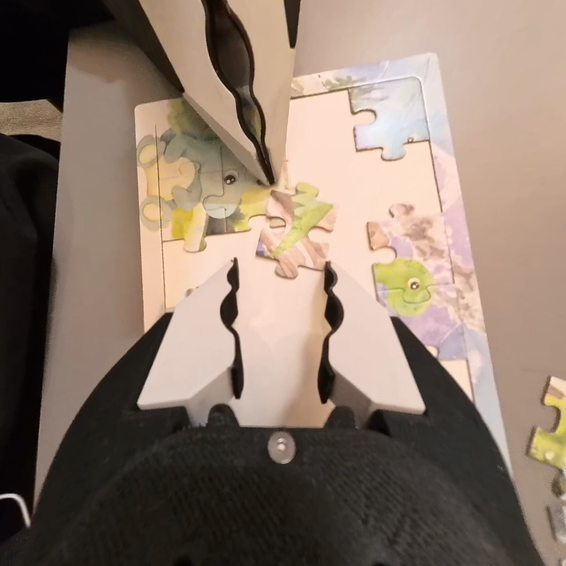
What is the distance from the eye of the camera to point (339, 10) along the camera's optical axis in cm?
17.1

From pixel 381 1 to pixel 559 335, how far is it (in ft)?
0.82

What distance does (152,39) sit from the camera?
4.26 inches

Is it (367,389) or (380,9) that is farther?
(380,9)

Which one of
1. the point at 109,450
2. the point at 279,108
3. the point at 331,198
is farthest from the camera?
the point at 331,198

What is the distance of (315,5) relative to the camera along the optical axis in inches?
6.80

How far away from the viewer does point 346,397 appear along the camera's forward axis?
0.07m

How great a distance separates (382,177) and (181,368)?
0.16 m

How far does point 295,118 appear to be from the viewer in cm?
16.7

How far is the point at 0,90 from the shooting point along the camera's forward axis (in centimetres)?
23.7

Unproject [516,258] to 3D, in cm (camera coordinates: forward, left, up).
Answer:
(14.5, -14.3, 1.5)

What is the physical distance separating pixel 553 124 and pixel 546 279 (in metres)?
0.10

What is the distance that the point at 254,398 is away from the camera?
152 millimetres

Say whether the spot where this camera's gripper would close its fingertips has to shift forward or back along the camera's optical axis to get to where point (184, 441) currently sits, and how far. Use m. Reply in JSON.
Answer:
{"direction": "back", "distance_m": 0.102}

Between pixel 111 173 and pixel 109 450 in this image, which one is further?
pixel 111 173

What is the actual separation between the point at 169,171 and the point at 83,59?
123 millimetres

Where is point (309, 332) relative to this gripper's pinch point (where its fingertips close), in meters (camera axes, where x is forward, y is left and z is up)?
(0.000, -0.017, -0.047)

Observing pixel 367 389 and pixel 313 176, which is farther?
pixel 313 176

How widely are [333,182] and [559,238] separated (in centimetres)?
14.1

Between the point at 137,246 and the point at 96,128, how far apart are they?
3.96 inches

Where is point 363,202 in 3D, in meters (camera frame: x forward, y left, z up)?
(0.158, -0.054, 0.054)

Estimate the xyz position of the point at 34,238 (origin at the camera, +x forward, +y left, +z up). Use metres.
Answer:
(0.164, 0.172, 0.030)

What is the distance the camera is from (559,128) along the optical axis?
0.490ft

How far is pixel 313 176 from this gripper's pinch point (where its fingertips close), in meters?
0.06

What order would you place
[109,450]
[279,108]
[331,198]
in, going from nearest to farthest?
[109,450]
[279,108]
[331,198]

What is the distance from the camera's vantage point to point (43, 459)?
162 millimetres

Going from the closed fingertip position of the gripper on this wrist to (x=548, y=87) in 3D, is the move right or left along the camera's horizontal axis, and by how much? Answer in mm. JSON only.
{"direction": "right", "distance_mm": 170}
